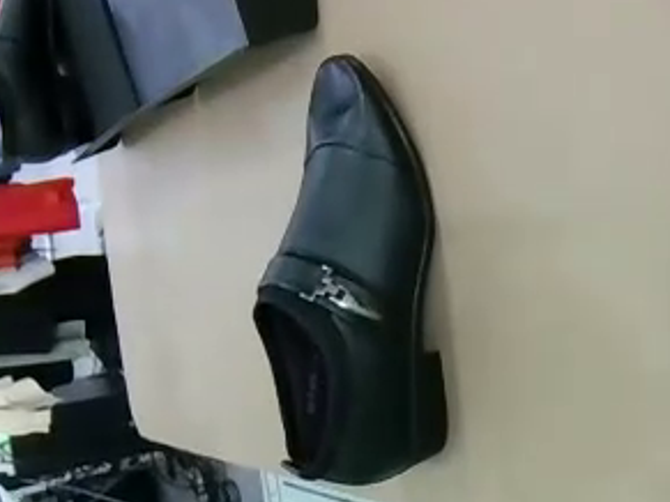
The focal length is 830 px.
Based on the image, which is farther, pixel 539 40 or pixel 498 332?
pixel 498 332

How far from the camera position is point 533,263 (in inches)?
17.69

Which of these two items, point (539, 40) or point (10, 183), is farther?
point (10, 183)

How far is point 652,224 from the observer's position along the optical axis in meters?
0.381

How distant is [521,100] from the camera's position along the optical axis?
0.448m

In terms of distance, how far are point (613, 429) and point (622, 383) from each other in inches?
1.06

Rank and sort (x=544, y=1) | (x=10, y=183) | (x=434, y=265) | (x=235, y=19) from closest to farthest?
(x=544, y=1) → (x=434, y=265) → (x=235, y=19) → (x=10, y=183)

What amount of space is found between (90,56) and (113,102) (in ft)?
0.196

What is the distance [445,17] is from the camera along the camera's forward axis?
0.495m

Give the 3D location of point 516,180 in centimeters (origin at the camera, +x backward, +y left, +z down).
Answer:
(-45.6, -10.0, -4.0)

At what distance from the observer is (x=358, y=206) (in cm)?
51.1

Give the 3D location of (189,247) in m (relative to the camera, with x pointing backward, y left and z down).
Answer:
(-0.839, 0.147, -0.006)

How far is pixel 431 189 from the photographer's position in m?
0.517

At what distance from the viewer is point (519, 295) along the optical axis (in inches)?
18.13

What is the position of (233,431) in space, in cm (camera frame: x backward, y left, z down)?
(-79.6, 10.1, 17.2)

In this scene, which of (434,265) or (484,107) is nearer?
(484,107)

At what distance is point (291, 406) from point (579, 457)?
0.610ft

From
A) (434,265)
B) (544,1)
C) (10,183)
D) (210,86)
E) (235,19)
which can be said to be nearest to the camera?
(544,1)

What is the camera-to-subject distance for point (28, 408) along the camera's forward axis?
1927 mm

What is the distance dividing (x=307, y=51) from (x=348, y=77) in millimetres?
104

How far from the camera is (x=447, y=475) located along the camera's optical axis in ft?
1.736

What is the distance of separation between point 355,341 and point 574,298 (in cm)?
13.2

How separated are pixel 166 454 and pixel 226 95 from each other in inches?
116.13
